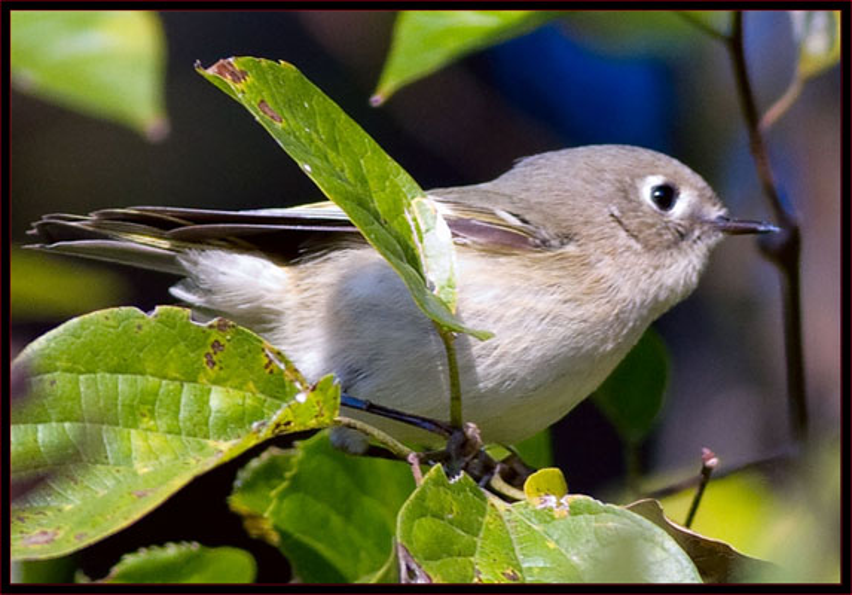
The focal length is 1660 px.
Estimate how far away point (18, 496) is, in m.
0.20
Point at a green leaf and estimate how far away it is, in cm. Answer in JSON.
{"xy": [140, 417], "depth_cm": 20.5}
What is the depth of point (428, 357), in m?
0.26
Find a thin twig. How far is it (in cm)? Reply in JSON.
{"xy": [776, 243], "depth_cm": 26.4}
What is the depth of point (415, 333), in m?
0.26
